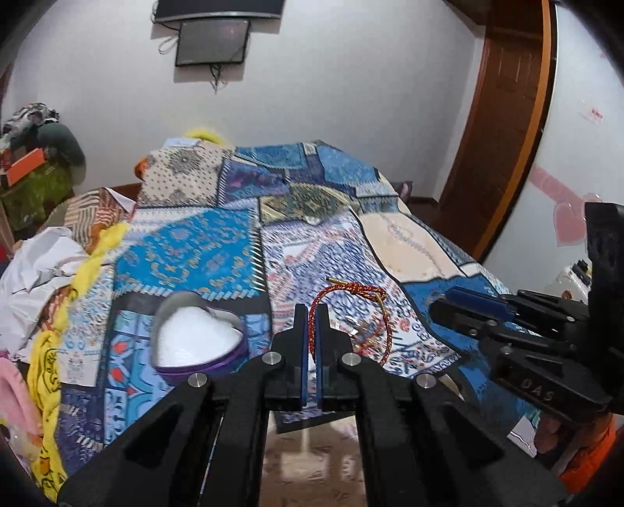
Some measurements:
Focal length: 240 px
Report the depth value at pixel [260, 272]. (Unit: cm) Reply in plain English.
I'd estimate 32.1 cm.
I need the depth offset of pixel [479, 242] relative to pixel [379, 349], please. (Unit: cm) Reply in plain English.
93.8 cm behind.
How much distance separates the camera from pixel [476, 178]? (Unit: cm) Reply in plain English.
About 161.0 cm.
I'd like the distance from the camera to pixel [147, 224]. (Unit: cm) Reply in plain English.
I'd say 47.1 cm.
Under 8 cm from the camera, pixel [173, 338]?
no
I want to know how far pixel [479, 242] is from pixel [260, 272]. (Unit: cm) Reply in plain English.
roughly 132.7 cm
